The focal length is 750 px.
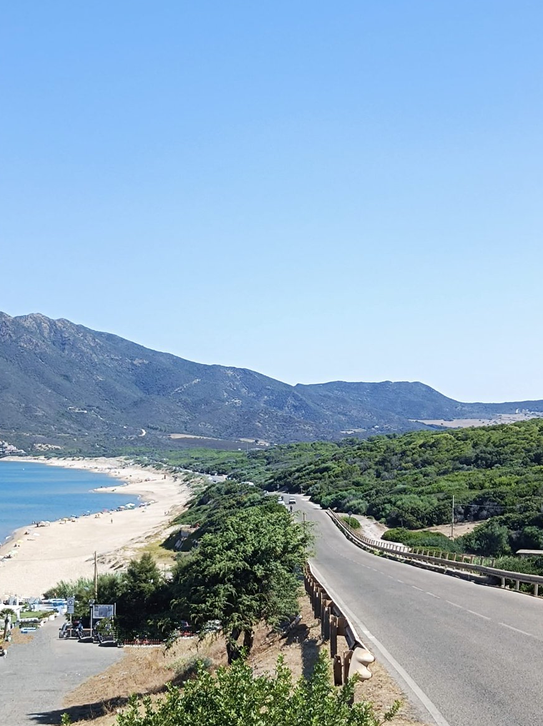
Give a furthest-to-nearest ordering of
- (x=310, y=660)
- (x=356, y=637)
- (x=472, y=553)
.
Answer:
(x=472, y=553) → (x=310, y=660) → (x=356, y=637)

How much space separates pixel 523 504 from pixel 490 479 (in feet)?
45.5

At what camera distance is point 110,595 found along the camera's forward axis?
101ft

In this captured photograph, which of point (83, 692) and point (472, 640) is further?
point (83, 692)

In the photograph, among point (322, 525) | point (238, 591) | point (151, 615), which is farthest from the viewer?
point (322, 525)

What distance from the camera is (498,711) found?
28.9ft

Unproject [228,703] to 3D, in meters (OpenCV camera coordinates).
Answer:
(-0.35, 2.83, 6.22)

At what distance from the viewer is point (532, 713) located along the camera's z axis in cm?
863

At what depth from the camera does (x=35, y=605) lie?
131 ft

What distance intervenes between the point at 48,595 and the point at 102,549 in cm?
2557

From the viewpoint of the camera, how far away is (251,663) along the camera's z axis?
17444 millimetres

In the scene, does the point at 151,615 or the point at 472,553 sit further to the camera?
the point at 472,553

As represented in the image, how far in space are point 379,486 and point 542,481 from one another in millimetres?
24403

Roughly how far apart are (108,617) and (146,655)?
15.7 ft

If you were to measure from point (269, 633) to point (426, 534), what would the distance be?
27.4 metres

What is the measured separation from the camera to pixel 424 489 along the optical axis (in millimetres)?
62876

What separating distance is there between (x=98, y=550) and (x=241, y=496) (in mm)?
15056

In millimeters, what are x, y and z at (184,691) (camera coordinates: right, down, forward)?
(-815, 3078, 7027)

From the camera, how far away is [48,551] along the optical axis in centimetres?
6930

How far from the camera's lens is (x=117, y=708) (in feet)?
65.0

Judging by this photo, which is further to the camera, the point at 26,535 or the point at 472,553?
the point at 26,535

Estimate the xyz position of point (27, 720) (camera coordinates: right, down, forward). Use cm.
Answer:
(-694, 1018, 2139)

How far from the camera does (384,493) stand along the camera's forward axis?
227 ft
